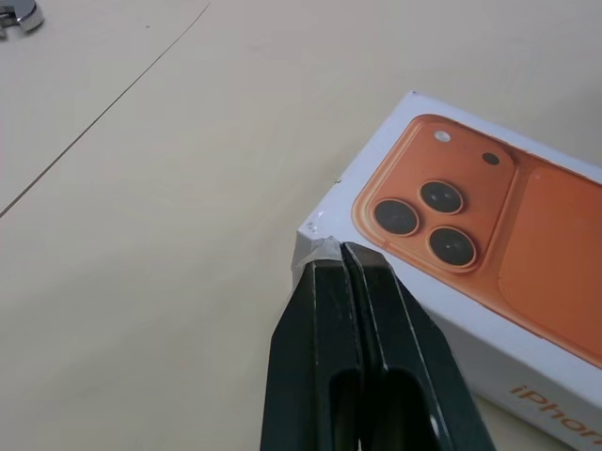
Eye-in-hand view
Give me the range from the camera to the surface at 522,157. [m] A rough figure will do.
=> It's roughly 0.14m from the lens.
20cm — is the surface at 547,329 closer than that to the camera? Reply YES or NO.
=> YES.
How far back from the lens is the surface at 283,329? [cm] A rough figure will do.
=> 7cm.
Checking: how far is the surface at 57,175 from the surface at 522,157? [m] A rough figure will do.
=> Roughly 0.21m.
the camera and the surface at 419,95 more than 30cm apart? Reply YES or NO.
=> NO.
